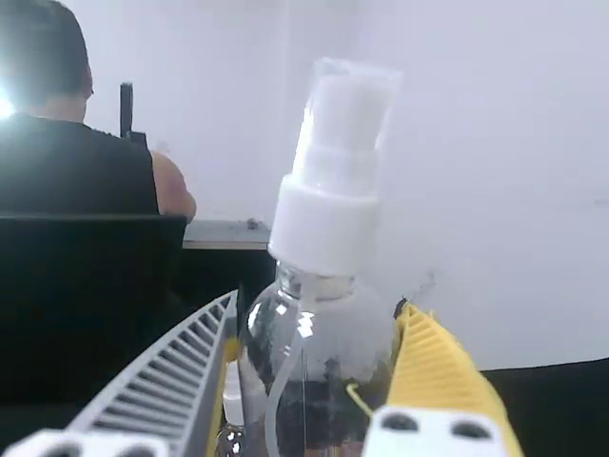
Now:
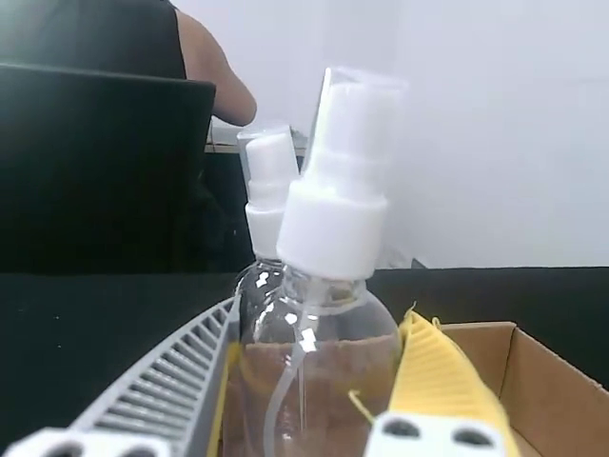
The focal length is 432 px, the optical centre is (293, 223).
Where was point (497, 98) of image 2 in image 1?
[430, 221]
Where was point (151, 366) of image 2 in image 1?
on the gripper
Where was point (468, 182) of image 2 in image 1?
[413, 292]
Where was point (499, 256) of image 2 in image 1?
hidden
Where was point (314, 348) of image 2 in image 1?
moved
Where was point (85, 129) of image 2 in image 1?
[73, 273]
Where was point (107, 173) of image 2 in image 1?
[88, 309]
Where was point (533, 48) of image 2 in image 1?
[453, 182]
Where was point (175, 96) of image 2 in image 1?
[153, 242]
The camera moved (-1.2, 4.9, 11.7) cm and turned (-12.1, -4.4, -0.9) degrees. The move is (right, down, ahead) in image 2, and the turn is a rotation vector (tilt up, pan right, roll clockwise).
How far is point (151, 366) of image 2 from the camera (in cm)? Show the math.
Match in image 1: it moves with the camera, so can't triangulate
Estimated depth ≈ 9.3 cm
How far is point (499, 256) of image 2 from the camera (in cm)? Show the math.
Match in image 1: hidden, so can't triangulate
Estimated depth ≈ 108.9 cm
